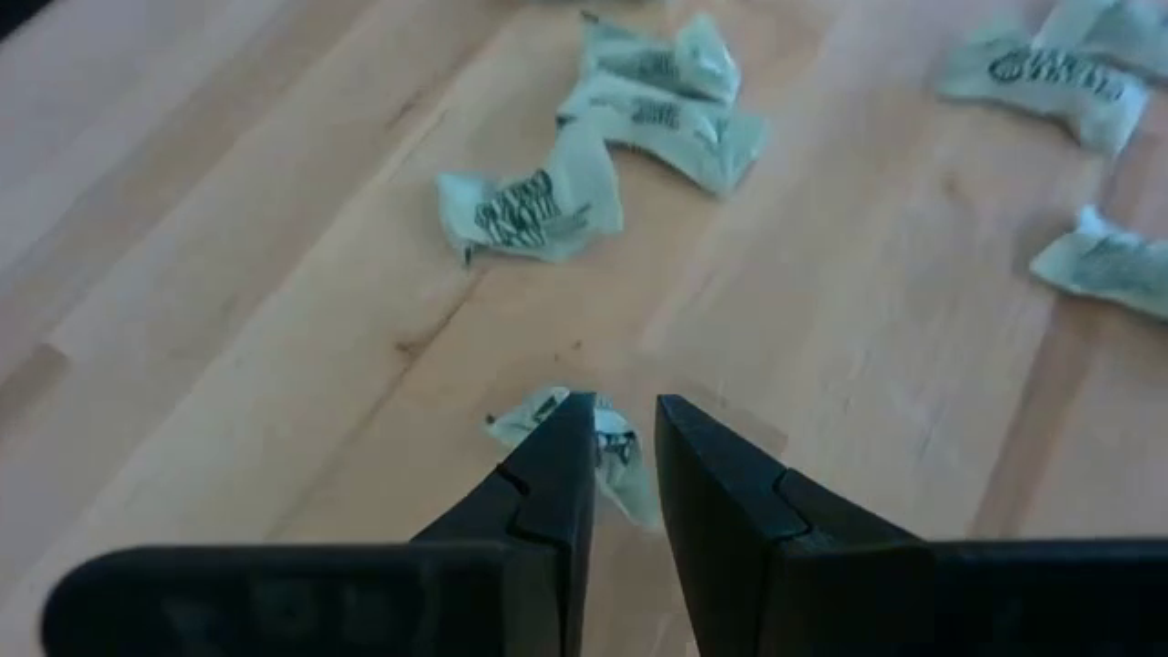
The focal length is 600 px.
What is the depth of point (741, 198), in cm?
16.5
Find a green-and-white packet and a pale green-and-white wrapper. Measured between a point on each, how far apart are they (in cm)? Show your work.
Green-and-white packet: pixel (1101, 263), depth ≈ 14.8 cm
Pale green-and-white wrapper: pixel (537, 216), depth ≈ 15.6 cm
Offset across the image ≈ 14.3 cm
Depth offset = 15.6 - 14.8 = 0.8 cm
Distance = √(offset across the image² + depth offset²) = √(14.3² + 0.8²) = 14.3 cm
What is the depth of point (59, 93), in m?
0.185
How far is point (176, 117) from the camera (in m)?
0.180
